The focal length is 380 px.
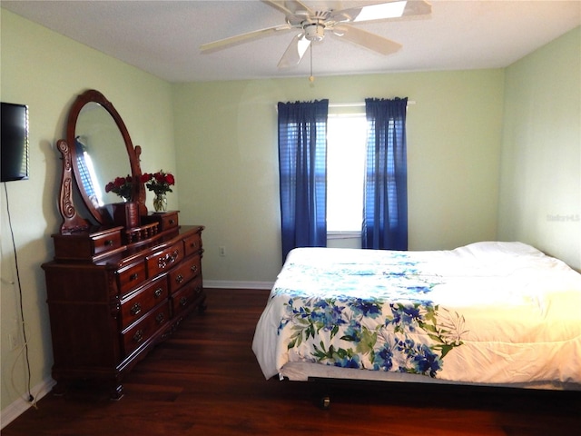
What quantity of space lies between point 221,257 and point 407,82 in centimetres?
288

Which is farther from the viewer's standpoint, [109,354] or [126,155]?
[126,155]

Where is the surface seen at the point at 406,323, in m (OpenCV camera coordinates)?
(0.68, 0.62, 2.25)

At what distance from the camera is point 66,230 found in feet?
8.56

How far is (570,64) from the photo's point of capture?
285cm

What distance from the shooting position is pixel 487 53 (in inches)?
134

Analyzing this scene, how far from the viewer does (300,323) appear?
2.33 m

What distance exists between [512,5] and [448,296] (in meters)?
1.85

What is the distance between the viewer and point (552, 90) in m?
3.10

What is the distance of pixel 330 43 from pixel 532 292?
2310mm

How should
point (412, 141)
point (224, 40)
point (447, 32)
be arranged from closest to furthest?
point (224, 40), point (447, 32), point (412, 141)

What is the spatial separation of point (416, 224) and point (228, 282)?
2296 mm

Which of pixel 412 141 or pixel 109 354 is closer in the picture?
pixel 109 354

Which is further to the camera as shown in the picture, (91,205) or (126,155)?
(126,155)

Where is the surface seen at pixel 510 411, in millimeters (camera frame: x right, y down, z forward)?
(1310, 1154, 2289)

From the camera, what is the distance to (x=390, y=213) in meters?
4.21

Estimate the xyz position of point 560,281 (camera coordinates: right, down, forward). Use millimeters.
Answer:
(1683, 393, 2396)

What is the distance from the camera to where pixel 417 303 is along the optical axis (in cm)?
229

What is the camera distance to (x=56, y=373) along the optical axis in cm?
252

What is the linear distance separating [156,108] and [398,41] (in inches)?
101

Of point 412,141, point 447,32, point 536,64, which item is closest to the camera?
point 447,32

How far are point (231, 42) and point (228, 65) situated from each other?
5.41ft

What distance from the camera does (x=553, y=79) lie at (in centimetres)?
308
